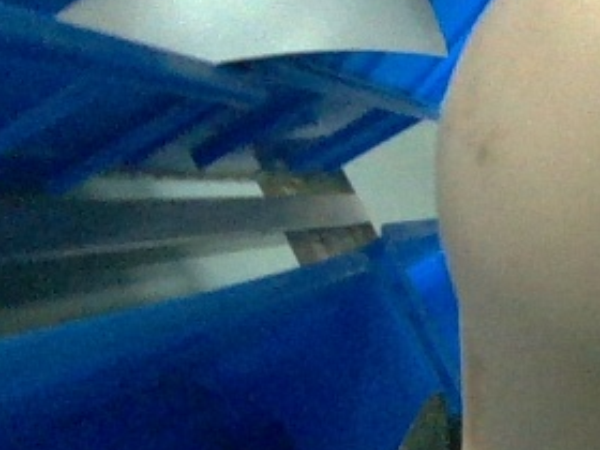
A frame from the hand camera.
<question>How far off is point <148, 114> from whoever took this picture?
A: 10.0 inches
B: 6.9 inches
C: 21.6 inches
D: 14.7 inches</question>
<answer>C</answer>
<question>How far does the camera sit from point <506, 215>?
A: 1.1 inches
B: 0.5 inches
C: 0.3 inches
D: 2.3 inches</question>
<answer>D</answer>
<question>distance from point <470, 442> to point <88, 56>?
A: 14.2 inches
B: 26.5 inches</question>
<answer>A</answer>
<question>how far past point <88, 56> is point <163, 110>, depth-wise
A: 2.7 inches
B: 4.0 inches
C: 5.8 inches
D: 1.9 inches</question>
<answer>C</answer>
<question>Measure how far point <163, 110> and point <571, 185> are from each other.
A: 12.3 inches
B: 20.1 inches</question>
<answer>B</answer>
